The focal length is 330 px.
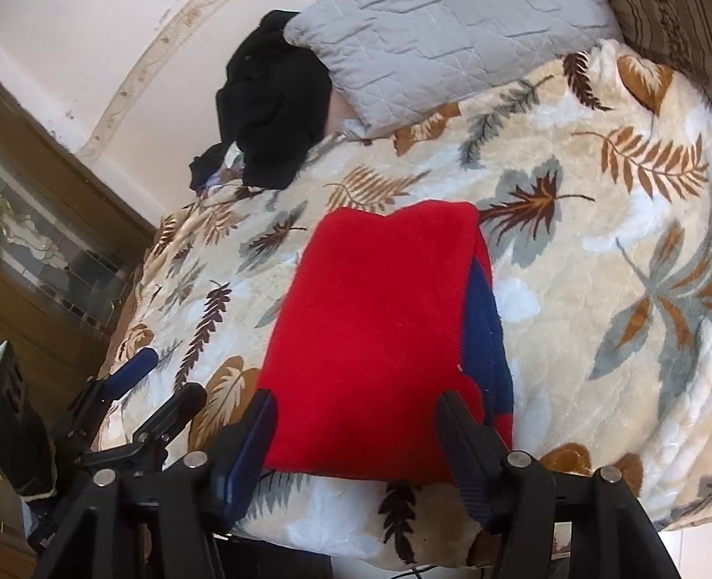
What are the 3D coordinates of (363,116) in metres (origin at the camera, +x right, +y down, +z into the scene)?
(0.013, -0.292, 0.502)

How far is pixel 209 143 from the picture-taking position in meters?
1.059

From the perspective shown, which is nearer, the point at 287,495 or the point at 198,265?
the point at 287,495

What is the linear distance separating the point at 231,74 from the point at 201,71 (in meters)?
0.209

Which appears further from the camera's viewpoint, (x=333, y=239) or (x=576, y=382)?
(x=333, y=239)

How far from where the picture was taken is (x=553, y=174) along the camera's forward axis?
293 mm

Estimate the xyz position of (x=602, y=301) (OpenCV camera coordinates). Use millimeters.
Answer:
(182, 6, 195)

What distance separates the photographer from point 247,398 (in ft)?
1.109

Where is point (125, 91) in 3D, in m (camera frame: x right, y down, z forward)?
(-0.859, -0.762, 0.847)

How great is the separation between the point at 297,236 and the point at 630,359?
0.447 metres

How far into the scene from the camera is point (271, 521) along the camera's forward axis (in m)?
0.246

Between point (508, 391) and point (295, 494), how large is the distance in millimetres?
198

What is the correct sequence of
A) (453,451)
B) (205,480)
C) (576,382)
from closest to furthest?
(205,480) → (453,451) → (576,382)

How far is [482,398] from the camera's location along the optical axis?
16.8 cm

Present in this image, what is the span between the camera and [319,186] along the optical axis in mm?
557

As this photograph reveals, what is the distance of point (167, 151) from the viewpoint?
3.547ft

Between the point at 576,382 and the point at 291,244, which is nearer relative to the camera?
the point at 576,382

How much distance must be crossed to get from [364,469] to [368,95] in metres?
0.521

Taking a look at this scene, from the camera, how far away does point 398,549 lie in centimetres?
18.7

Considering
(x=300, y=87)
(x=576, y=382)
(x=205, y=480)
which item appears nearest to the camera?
(x=205, y=480)

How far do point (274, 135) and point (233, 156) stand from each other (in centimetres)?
26.2

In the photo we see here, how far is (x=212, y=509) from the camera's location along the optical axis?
0.061 m

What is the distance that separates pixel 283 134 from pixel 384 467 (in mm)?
665
